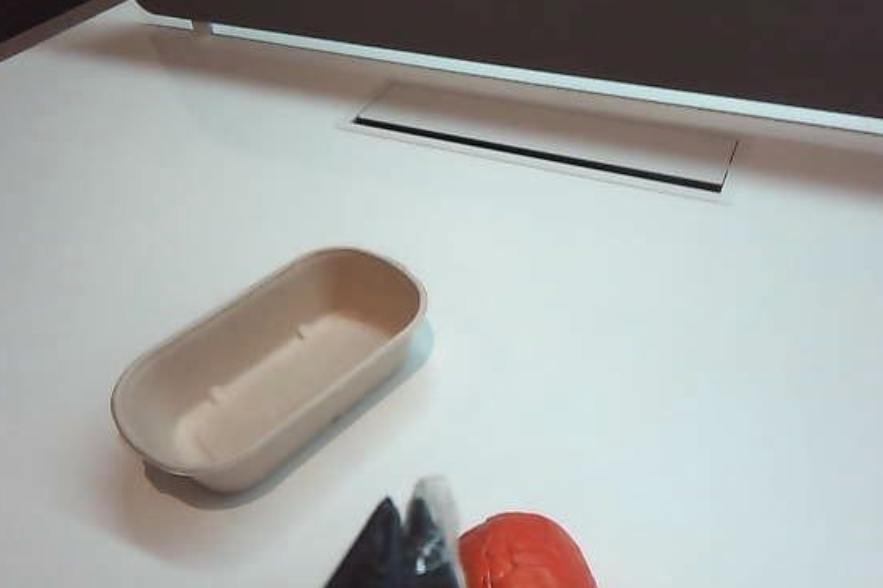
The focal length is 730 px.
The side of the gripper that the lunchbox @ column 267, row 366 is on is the left.
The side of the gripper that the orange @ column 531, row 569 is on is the right.
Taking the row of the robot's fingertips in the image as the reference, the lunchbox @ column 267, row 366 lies above it.
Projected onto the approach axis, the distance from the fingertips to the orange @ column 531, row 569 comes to 11.8 cm.
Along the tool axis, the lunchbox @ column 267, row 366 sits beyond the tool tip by 30.3 cm.
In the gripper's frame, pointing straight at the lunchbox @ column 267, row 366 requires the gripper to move down.
